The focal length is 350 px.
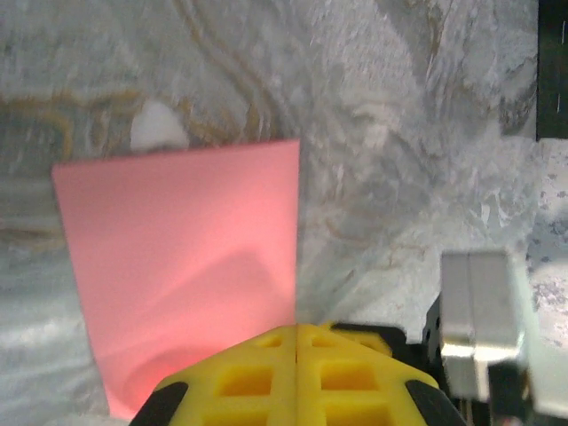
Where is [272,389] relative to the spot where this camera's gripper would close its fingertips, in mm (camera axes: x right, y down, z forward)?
(-4, -4, -31)

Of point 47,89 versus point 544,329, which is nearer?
point 47,89

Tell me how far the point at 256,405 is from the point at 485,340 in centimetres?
7.9

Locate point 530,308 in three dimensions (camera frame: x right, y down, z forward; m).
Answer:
(0.078, 0.031, 0.111)

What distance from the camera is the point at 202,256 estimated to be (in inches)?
5.77

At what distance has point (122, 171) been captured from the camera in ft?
0.39

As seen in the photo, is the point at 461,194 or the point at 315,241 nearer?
the point at 315,241

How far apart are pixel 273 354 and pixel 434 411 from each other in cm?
3.3

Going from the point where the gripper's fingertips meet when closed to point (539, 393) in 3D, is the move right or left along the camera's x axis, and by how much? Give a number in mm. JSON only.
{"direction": "right", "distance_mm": 69}

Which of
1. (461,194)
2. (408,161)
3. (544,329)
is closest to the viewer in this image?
(408,161)

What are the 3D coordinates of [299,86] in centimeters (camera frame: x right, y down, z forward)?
(0.5, -5.9, 16.2)

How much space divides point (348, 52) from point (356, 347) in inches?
6.04

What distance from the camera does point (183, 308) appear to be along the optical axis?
0.15 meters

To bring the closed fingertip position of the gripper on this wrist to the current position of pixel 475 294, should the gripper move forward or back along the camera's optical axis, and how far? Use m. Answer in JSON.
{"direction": "forward", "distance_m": 0.022}

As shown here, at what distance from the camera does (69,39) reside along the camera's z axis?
0.330 feet

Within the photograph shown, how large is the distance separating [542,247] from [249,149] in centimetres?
65.6

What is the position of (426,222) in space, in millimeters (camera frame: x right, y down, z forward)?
(113, 7, 284)

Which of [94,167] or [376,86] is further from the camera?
[376,86]

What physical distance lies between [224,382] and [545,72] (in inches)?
18.47

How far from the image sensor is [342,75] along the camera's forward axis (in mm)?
180

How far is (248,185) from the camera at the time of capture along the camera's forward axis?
6.05 inches

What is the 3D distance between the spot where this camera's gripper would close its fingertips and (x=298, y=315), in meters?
0.11

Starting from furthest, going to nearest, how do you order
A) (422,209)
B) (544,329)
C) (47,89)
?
1. (544,329)
2. (422,209)
3. (47,89)

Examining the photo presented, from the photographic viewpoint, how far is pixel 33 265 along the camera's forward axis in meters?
0.11

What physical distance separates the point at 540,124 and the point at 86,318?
0.51 m

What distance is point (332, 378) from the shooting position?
0.07m

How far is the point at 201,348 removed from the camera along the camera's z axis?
0.519 feet
